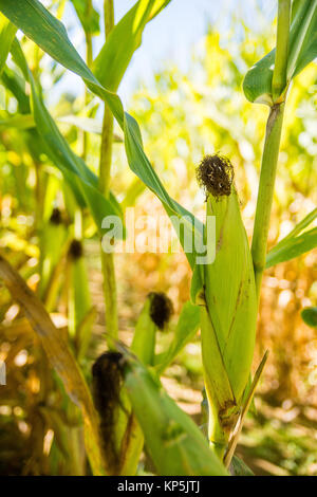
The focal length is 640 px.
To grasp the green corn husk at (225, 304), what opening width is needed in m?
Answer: 0.052 metres.
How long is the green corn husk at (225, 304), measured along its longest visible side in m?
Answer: 0.278 metres.
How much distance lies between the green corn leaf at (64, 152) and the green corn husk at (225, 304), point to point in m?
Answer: 0.273 metres.
